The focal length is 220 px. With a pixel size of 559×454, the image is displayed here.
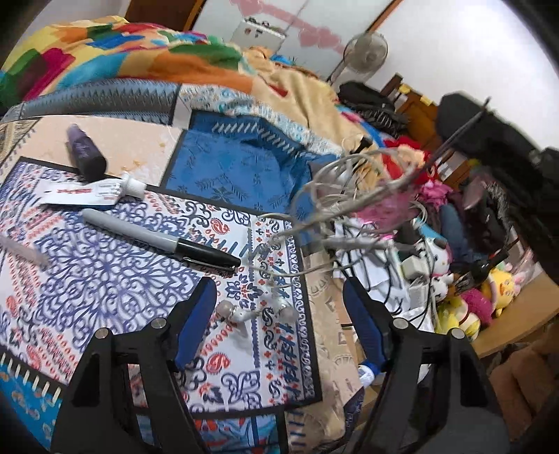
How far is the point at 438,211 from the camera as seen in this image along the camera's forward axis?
0.643 meters

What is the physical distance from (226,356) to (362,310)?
0.089 m

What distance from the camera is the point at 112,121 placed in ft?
0.537

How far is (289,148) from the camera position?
32.0 cm

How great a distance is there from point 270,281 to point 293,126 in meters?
0.273

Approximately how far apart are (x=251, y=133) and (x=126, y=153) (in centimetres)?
17.4

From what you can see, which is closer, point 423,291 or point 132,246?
point 132,246

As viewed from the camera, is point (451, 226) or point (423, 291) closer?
point (423, 291)

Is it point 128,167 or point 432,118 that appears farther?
point 432,118

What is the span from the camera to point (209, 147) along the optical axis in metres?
0.216

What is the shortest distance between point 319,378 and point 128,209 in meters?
0.195

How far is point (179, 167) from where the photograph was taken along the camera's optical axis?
18.2 centimetres

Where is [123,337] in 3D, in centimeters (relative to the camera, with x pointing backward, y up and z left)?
(-6.0, -4.5, 6.3)

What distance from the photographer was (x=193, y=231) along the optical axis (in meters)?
0.155

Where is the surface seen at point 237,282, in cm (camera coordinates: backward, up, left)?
(-15.0, -4.1, 3.0)

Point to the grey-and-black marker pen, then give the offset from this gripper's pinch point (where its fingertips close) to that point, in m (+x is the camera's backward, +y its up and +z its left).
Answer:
(160,241), offset (0.001, 0.024, 0.081)

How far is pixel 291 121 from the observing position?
1.103 feet

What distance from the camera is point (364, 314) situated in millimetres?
83
